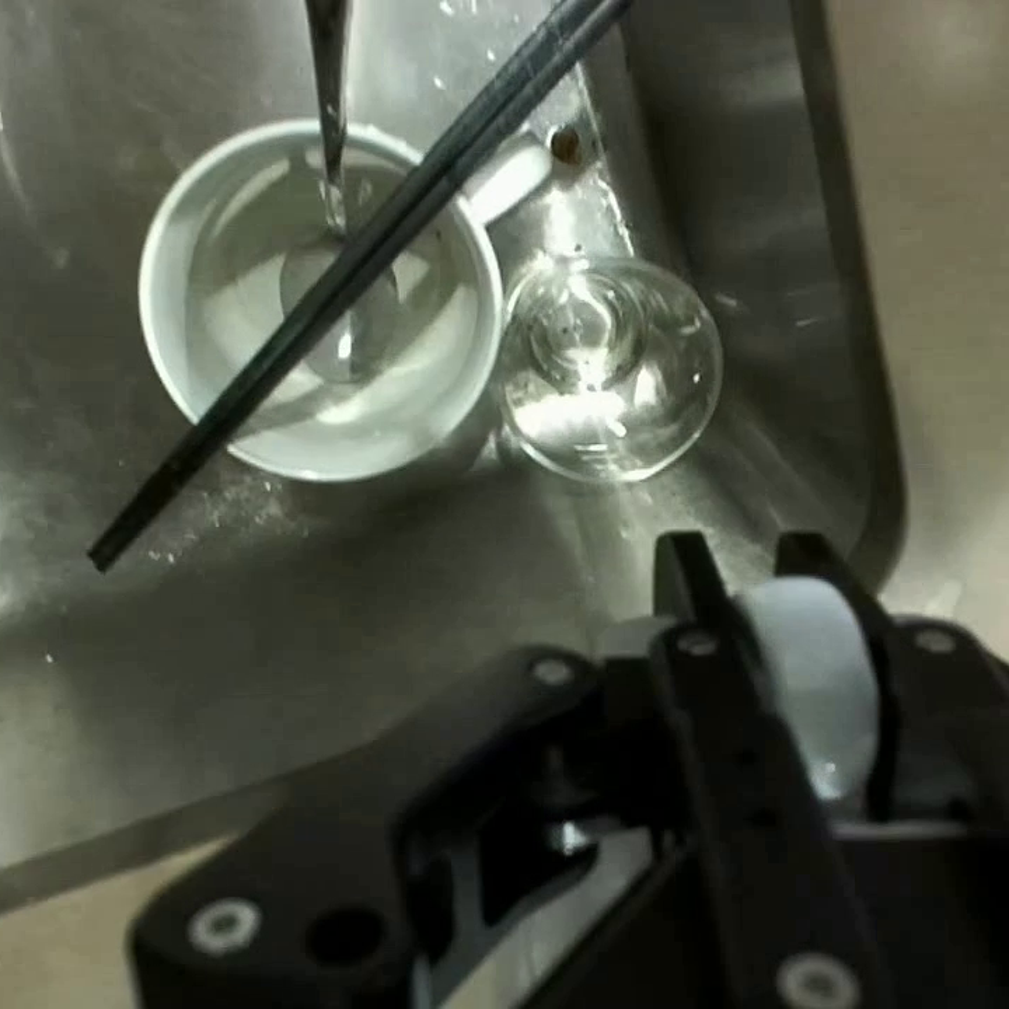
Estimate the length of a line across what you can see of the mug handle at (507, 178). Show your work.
Physical size ≈ 3.2 cm
Edges: (470, 216), (542, 144)
Size in pixels = √((542 − 470)² + (216 − 144)²) = 102 px
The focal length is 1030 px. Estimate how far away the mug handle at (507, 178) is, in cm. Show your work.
Distance = focal length × physical size ÷ size in pixels = 1030 × 3.2 ÷ 102 = 32.3 cm
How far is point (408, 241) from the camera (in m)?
0.306
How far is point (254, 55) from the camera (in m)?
0.362
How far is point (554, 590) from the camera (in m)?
0.382
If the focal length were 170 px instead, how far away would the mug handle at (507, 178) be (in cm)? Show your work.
Distance = focal length × physical size ÷ size in pixels = 170 × 3.2 ÷ 102 = 5.3 cm
